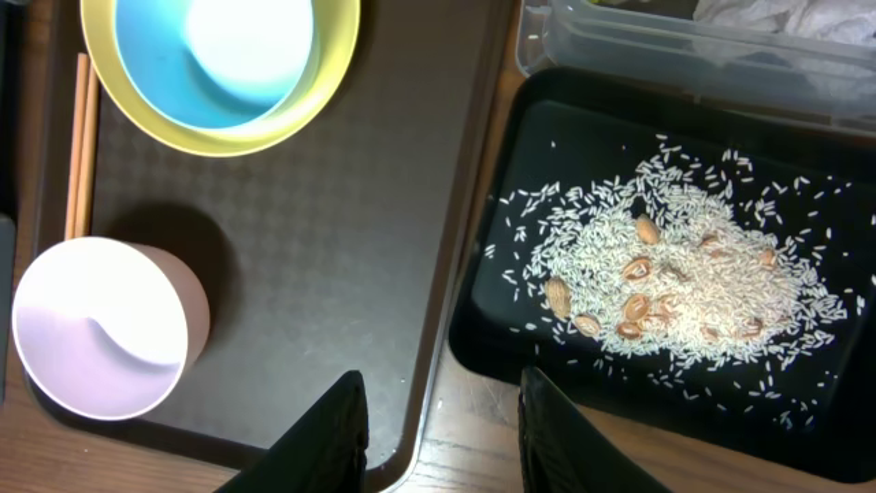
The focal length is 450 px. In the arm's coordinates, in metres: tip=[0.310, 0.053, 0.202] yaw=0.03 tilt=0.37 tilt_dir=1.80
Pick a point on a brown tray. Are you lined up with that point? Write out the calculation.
Brown tray: at (311, 226)
Spot straight below the gripper: (458, 274)
Offset right in the image ≈ -0.102 m
Offset up in the image ≈ 0.032 m
Image right, in the arm's axes = (cos(yaw), sin(yaw)) = (cos(0.03), sin(0.03)) = (1.000, 0.030)
Image up, in the arm's axes = (-sin(yaw), cos(yaw)) = (-0.030, 1.000)
Move = offset right * image right + offset up * image up = -0.102 * (1.000, 0.030) + 0.032 * (-0.030, 1.000) = (-0.103, 0.029) m
New position = tip + move = (0.310, 0.053) + (-0.103, 0.029) = (0.207, 0.082) m
Length of the move = sqrt((-0.103)^2 + 0.029^2) = 0.107 m
Lined up (within 0.02 m)? 0.107 >= 0.02, so no
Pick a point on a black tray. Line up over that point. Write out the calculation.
Black tray: at (579, 111)
Spot straight below the gripper: (458, 274)
Offset right in the image ≈ 0.078 m
Offset up in the image ≈ 0.108 m
Image right, in the arm's axes = (cos(yaw), sin(yaw)) = (cos(0.03), sin(0.03)) = (1.000, 0.030)
Image up, in the arm's axes = (-sin(yaw), cos(yaw)) = (-0.030, 1.000)
Move = offset right * image right + offset up * image up = 0.078 * (1.000, 0.030) + 0.108 * (-0.030, 1.000) = (0.075, 0.110) m
New position = tip + move = (0.310, 0.053) + (0.075, 0.110) = (0.385, 0.163) m
Length of the move = sqrt(0.075^2 + 0.110^2) = 0.133 m
Lined up before the move (within 0.02 m)? 0.133 >= 0.02, so no
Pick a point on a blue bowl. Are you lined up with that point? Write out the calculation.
Blue bowl: at (174, 84)
Spot straight below the gripper: (458, 274)
Offset right in the image ≈ -0.182 m
Offset up in the image ≈ 0.124 m
Image right, in the arm's axes = (cos(yaw), sin(yaw)) = (cos(0.03), sin(0.03)) = (1.000, 0.030)
Image up, in the arm's axes = (-sin(yaw), cos(yaw)) = (-0.030, 1.000)
Move = offset right * image right + offset up * image up = -0.182 * (1.000, 0.030) + 0.124 * (-0.030, 1.000) = (-0.186, 0.119) m
New position = tip + move = (0.310, 0.053) + (-0.186, 0.119) = (0.124, 0.172) m
Length of the move = sqrt((-0.186)^2 + 0.119^2) = 0.221 m
Lined up (within 0.02 m)? 0.221 >= 0.02, so no
